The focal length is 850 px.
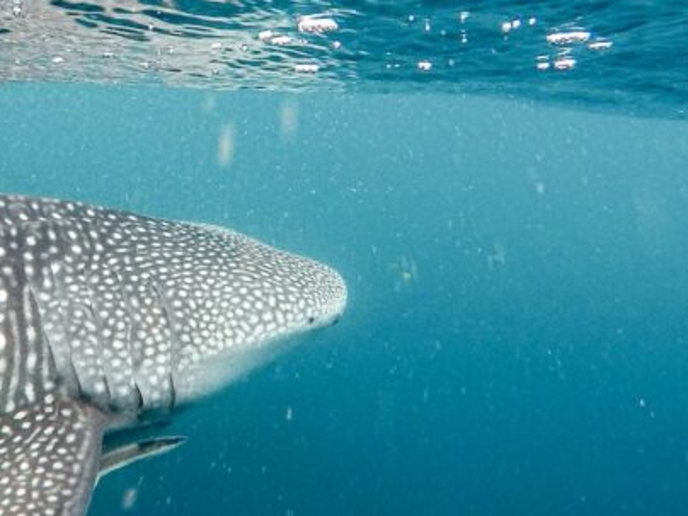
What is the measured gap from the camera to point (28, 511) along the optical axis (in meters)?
5.17

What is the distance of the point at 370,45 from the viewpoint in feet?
66.6

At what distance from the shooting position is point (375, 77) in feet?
86.1

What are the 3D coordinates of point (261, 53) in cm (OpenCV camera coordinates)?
(-218, -533, 2168)

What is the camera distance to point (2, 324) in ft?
19.1

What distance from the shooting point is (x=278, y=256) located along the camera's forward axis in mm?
8137

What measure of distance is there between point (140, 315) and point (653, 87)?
22269mm

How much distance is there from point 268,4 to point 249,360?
10.3 m

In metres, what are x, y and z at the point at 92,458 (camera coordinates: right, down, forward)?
(-1.72, 1.35, 5.74)

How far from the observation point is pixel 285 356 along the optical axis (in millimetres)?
8004

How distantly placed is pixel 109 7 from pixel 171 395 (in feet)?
38.4

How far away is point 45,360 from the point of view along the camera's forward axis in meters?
6.07

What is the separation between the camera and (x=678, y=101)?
2889cm

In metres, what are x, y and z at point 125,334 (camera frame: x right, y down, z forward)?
(-1.71, 0.59, 6.49)

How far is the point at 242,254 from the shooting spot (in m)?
7.80
